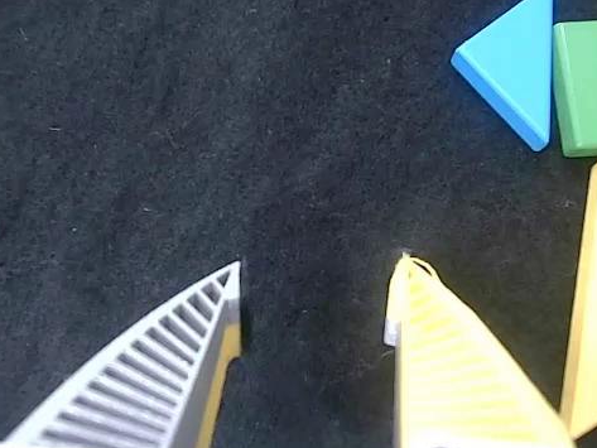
<question>I'm wondering how far point (297, 375) is from point (283, 326). (Unit: mm)</question>
<answer>12</answer>
<question>How far would I have to move to get from point (321, 230) to point (516, 211) in a straight line? (Unit: mm)</question>
<answer>50</answer>
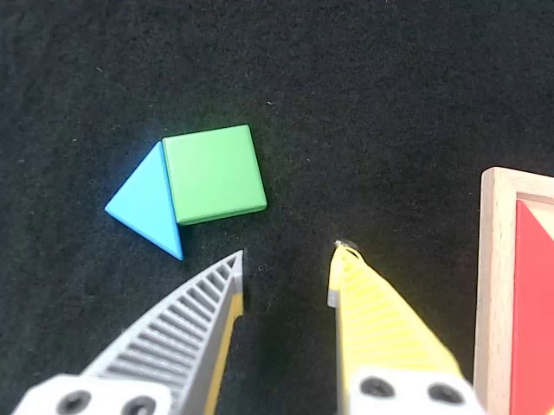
<question>I'm wondering how far point (509, 290) is from point (308, 64). (Unit: mm)</question>
<answer>127</answer>
<question>How far would I have to move to get from point (368, 107) to point (379, 290) in a straight line? (Unit: mm)</question>
<answer>97</answer>
